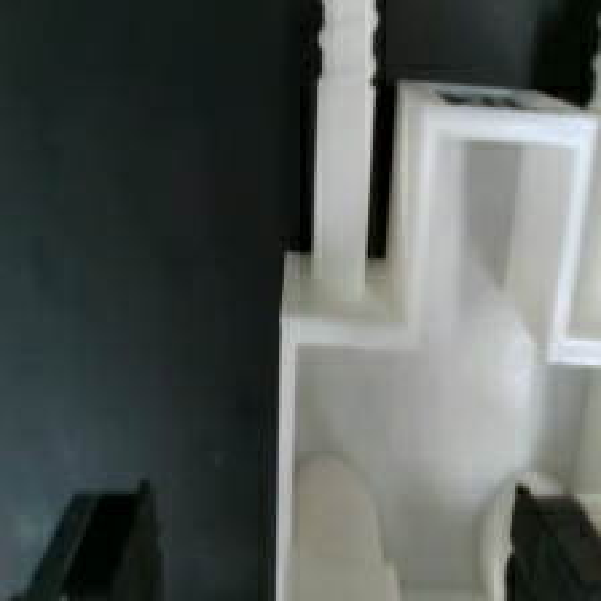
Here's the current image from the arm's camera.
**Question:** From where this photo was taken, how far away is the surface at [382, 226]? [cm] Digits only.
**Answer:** 13.2

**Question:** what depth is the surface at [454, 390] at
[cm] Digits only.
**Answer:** 14.1

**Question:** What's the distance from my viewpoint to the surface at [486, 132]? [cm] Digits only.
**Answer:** 9.7

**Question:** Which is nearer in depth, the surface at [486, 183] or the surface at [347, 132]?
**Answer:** surface at [347, 132]

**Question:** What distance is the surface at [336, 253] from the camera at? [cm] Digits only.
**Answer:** 11.4

